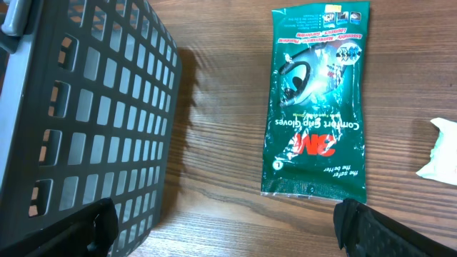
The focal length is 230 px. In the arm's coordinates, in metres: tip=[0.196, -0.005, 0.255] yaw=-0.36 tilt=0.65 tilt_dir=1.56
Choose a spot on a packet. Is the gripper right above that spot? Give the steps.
Packet: pixel (315, 141)
Where the gripper would land: (271, 177)
Error right in the picture ≈ 0.063 m
Error up in the picture ≈ 0.051 m
Picture right, in the arm's axes = (cos(yaw), sin(yaw)) = (cos(-0.36), sin(-0.36)) = (0.936, -0.352)
Picture up, in the arm's axes = (-sin(yaw), cos(yaw)) = (0.352, 0.936)
Move = error right × picture right + error up × picture up = 0.063 × (0.936, -0.352) + 0.051 × (0.352, 0.936) = (0.077, 0.026) m
Goal = tip + move = (0.196, -0.005) + (0.077, 0.026) = (0.273, 0.021) m
Length of the move = √(0.077² + 0.026²) = 0.081 m
Lined up (within 0.02 m)? 0.081 ≥ 0.02, so no
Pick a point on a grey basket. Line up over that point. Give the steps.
Grey basket: pixel (94, 67)
Where the gripper would land: (271, 177)
Error right in the picture ≈ -0.134 m
Error up in the picture ≈ 0.100 m
Picture right, in the arm's axes = (cos(yaw), sin(yaw)) = (cos(-0.36), sin(-0.36)) = (0.936, -0.352)
Picture up, in the arm's axes = (-sin(yaw), cos(yaw)) = (0.352, 0.936)
Move = error right × picture right + error up × picture up = -0.134 × (0.936, -0.352) + 0.100 × (0.352, 0.936) = (-0.090, 0.141) m
Goal = tip + move = (0.196, -0.005) + (-0.090, 0.141) = (0.106, 0.136) m
Length of the move = √((-0.090)² + 0.141²) = 0.167 m
Lined up already (within 0.02 m)? 0.167 ≥ 0.02, so no
